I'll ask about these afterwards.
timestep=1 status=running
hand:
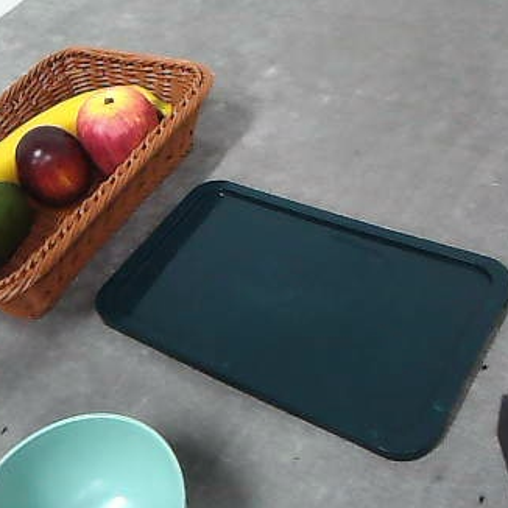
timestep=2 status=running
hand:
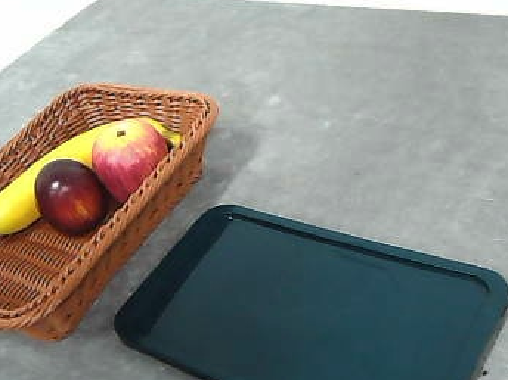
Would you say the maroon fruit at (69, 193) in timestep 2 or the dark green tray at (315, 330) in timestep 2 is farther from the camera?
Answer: The maroon fruit
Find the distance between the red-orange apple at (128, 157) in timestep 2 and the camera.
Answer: Around 571 mm
